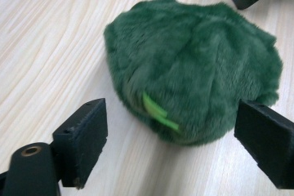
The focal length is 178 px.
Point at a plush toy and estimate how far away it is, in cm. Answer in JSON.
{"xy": [195, 70], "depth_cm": 11.0}
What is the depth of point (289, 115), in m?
0.18
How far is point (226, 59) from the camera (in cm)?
12.1
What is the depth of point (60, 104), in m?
0.18
